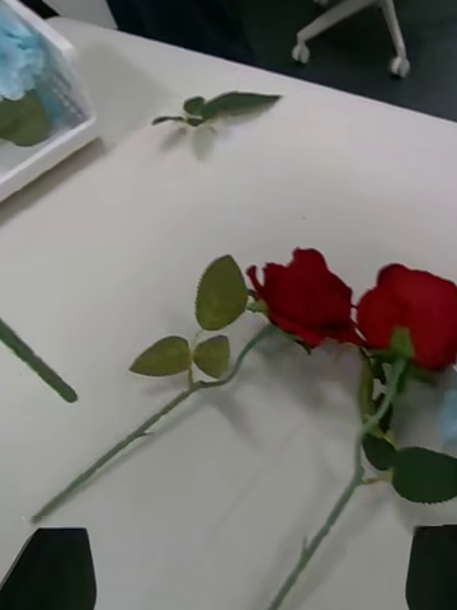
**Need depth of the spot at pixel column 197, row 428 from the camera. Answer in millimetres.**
approx. 403 millimetres

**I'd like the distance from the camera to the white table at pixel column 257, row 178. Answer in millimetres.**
approx. 538 millimetres

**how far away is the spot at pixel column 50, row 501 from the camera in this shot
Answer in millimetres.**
approx. 408 millimetres

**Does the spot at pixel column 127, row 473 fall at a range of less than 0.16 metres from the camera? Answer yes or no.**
no

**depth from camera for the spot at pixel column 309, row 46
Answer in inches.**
approx. 74.5 inches

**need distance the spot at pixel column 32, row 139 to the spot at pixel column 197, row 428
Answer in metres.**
approx. 0.493 metres

